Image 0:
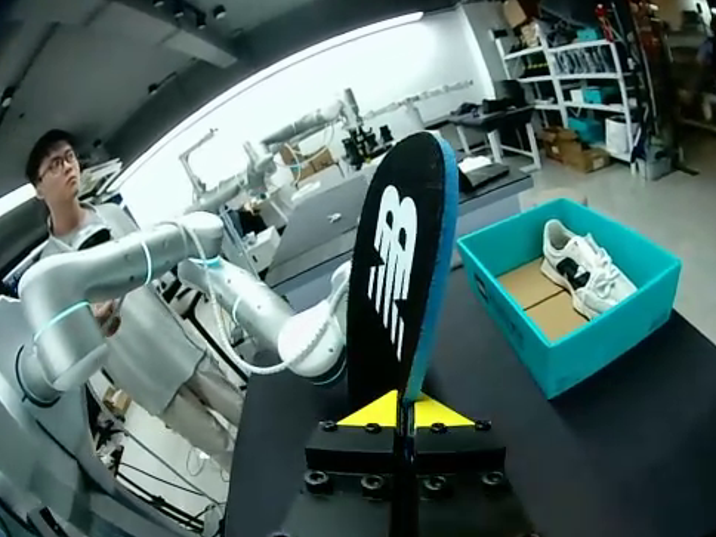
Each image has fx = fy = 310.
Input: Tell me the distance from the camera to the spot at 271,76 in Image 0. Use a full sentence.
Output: The spot at 271,76 in Image 0 lies at roughly 3.72 m from the camera.
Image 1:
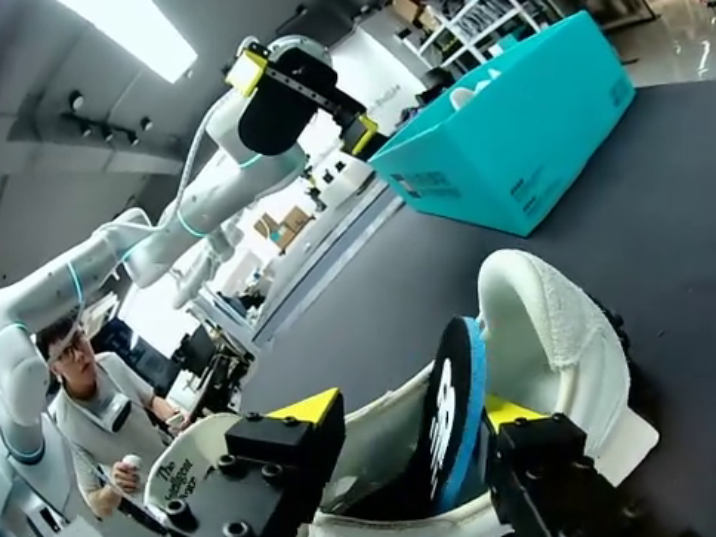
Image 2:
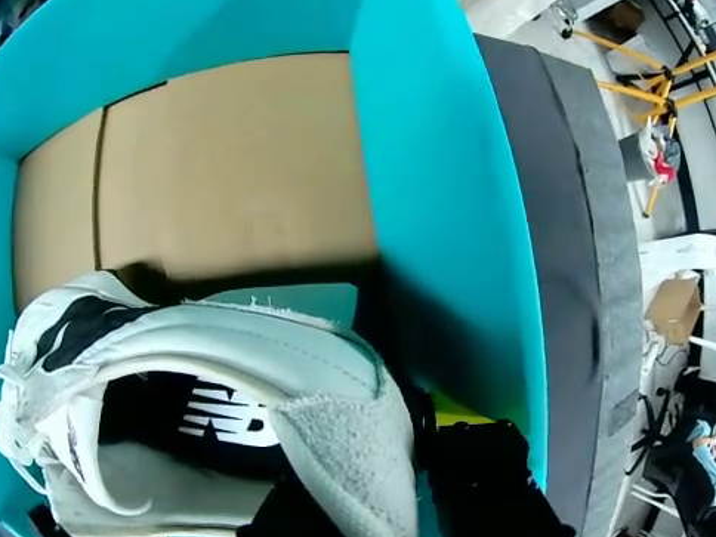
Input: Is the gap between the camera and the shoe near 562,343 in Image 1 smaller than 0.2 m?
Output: yes
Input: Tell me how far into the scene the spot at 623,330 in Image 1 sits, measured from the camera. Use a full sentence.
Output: The spot at 623,330 in Image 1 sits 0.13 m from the camera.
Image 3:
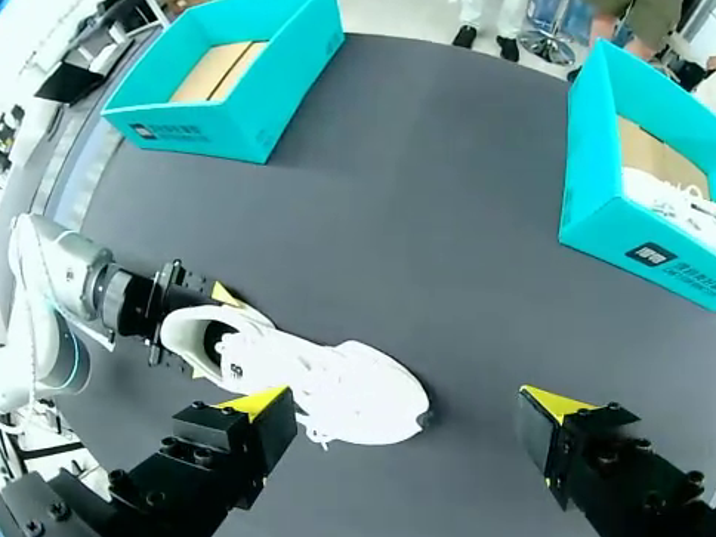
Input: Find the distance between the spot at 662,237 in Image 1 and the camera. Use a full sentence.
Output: Measured from the camera, the spot at 662,237 in Image 1 is 0.14 m away.
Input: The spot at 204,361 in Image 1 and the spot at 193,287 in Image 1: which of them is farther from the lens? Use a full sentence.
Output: Between the spot at 193,287 in Image 1 and the spot at 204,361 in Image 1, the one that lies farther from the camera is the spot at 204,361 in Image 1.
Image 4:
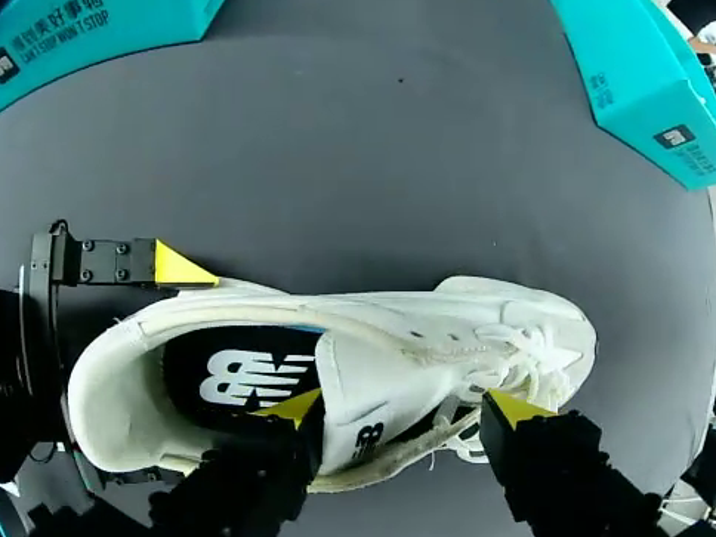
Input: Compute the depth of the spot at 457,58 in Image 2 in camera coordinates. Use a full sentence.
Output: The camera sees the spot at 457,58 in Image 2 at a depth of 0.07 m.
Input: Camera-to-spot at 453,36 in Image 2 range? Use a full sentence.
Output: The distance from the camera to the spot at 453,36 in Image 2 is 0.07 m.
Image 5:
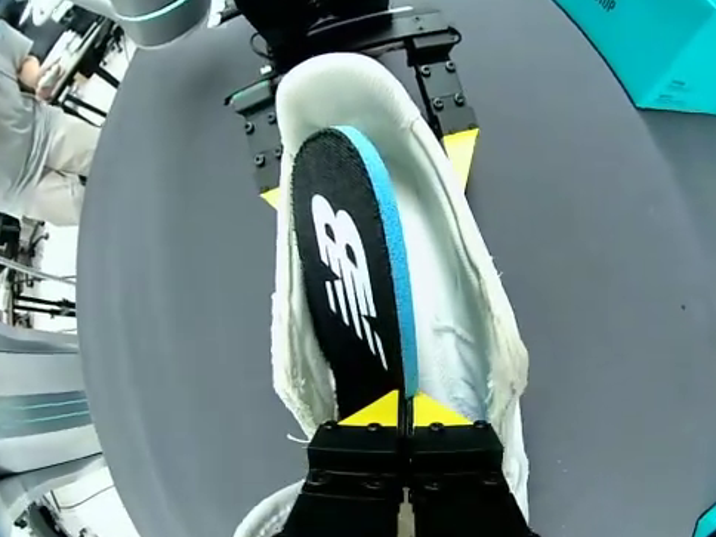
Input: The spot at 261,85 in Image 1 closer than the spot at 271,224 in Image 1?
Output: yes
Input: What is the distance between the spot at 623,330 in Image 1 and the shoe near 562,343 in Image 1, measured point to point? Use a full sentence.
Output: From the spot at 623,330 in Image 1 to the shoe near 562,343 in Image 1 it is 0.12 m.
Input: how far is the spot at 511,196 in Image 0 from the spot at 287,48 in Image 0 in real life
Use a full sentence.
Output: The spot at 287,48 in Image 0 and the spot at 511,196 in Image 0 are 4.09 m apart.
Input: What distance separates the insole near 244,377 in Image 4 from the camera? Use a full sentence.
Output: Measured from the camera, the insole near 244,377 in Image 4 is 0.14 m away.
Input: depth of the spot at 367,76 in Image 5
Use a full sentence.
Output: From the lens, the spot at 367,76 in Image 5 is about 0.09 m away.
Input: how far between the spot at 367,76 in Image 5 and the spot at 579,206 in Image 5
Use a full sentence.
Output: Going straight from the spot at 367,76 in Image 5 to the spot at 579,206 in Image 5 covers 0.16 m.
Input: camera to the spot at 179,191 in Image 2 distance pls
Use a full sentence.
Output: The camera sees the spot at 179,191 in Image 2 at a depth of 0.18 m.
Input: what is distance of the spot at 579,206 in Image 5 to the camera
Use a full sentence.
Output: The spot at 579,206 in Image 5 sits 0.17 m from the camera.
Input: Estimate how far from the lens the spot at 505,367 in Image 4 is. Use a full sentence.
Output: Seen from the camera, the spot at 505,367 in Image 4 lies at a depth of 0.12 m.
